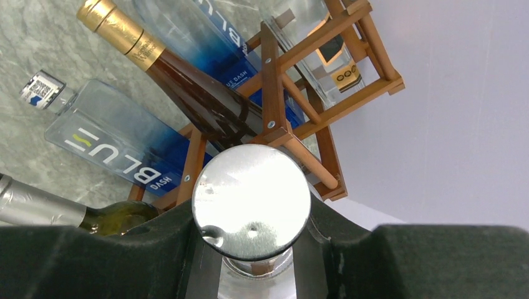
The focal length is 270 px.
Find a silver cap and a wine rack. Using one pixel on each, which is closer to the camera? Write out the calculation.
Silver cap: at (250, 193), depth ≈ 7.7 cm
Wine rack: at (272, 80), depth ≈ 27.1 cm
Compare the depths: 7.7 < 27.1
Answer: silver cap
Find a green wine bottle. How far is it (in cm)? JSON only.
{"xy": [32, 207], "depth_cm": 19.1}
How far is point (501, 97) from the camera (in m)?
0.34
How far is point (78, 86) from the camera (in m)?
0.32
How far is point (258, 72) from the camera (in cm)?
32.1
